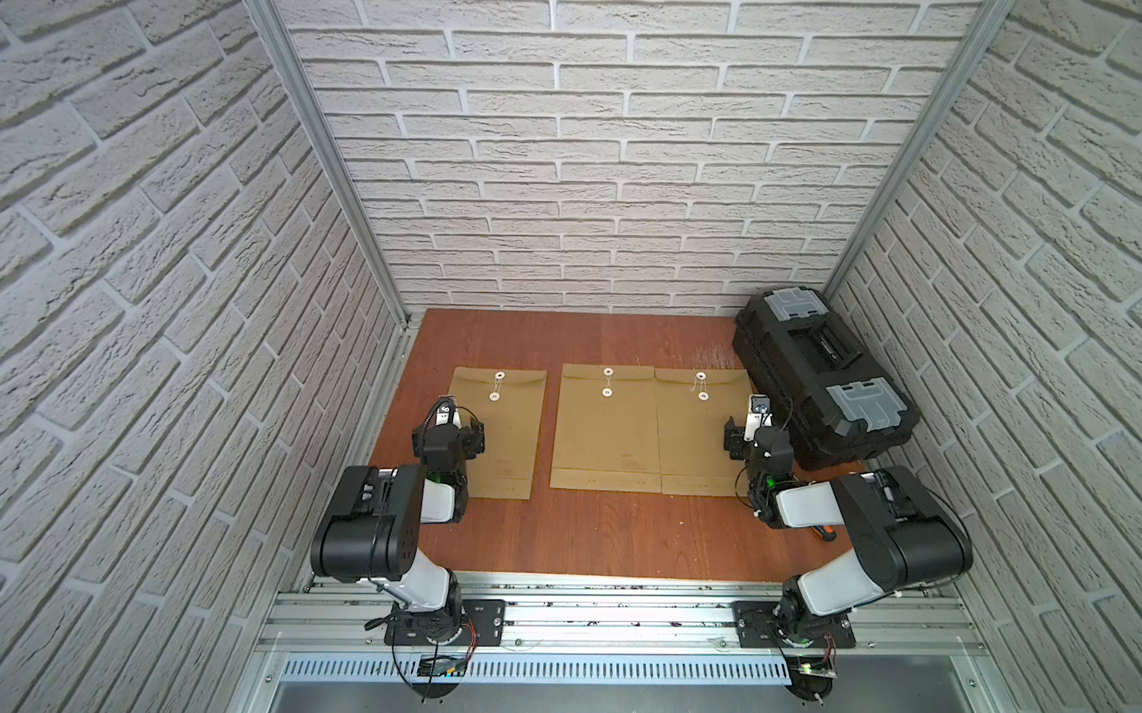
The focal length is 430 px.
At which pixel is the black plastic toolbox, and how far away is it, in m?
(797, 354), 0.939 m
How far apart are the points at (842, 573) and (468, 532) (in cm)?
64.6
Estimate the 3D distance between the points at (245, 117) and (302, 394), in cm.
47.6
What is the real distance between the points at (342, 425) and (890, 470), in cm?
103.8
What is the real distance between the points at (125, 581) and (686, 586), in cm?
82.2
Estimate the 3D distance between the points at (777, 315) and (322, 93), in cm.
103.9
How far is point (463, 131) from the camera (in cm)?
87.8
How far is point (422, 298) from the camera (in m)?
1.230
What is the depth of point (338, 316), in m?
0.956
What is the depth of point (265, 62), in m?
0.737
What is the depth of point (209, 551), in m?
0.634
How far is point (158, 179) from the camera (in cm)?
54.0
